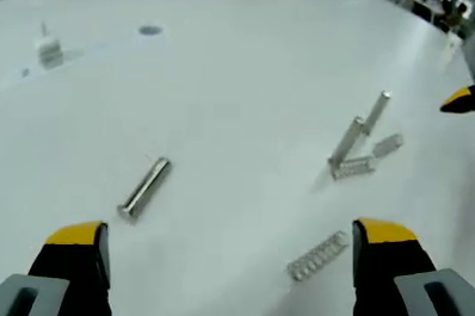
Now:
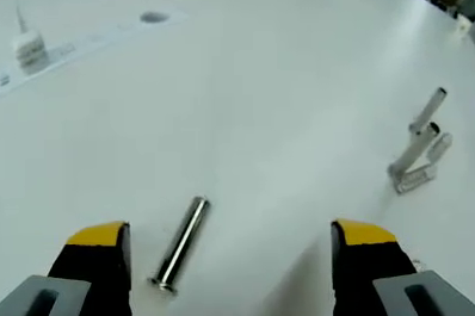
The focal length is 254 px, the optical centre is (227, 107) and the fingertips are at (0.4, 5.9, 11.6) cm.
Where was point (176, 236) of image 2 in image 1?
[141, 181]
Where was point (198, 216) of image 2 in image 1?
[161, 170]
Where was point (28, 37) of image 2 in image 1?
[48, 39]
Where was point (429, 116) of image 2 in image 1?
[377, 115]
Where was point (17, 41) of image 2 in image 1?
[38, 42]
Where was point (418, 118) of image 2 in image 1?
[368, 117]
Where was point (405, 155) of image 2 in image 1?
[341, 144]
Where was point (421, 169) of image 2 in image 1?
[363, 160]
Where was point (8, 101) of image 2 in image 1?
[27, 92]
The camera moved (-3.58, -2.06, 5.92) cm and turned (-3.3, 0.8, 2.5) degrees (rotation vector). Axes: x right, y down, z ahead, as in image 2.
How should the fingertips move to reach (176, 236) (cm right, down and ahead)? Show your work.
Match in image 1: (141, 181)
Lens distortion: too large to triangulate
Depth by eye ≈ 12.2 cm
Right of the camera ≈ -2.8 cm
Down from the camera ≈ 7.0 cm
Offset = (right, down, depth) - fingertips = (-2.8, 7.0, 12.2) - (0.4, 5.9, 11.6) = (-3.2, 1.1, 0.6) cm
Between the fingers? maybe
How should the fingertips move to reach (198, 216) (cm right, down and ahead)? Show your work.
Match in image 1: (161, 170)
Lens distortion: small
With the camera's turn undone = (161, 170) rotated by (3.3, -0.8, -2.5) degrees = (161, 158)
Parallax in y = 158 - 216 = -58 px
Pixels from centre = 158 - 107 = 51 px
Depth = (focal length · move down - pixels from centre · move ahead) / parallax = (254 · (-2.06) - 51 · 5.92) / (-58) = (-523.24 - 301.92) / (-58) = -825.16 / (-58) = 14.2 cm
Right of the camera ≈ -1.7 cm
Down from the camera ≈ 6.6 cm
Offset = (right, down, depth) - fingertips = (-1.7, 6.6, 14.2) - (0.4, 5.9, 11.6) = (-2.1, 0.7, 2.6) cm
Between the fingers? no
